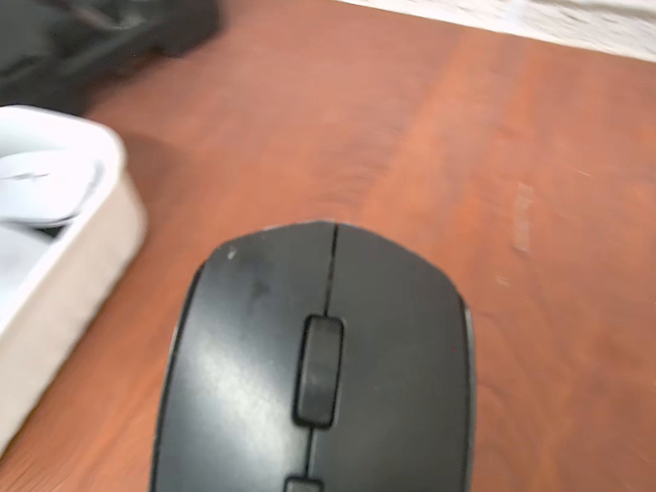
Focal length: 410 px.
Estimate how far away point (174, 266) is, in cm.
28.7
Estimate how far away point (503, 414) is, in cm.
21.6
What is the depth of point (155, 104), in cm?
37.4
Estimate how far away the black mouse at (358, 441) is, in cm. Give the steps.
Physical size ≈ 5.4 cm
Endpoints: (155, 441), (471, 441)
Size in the image = 471 − 155 = 316 px
Depth = focal length × physical size ÷ size in the image = 410 × 5.4 ÷ 316 = 7.0 cm
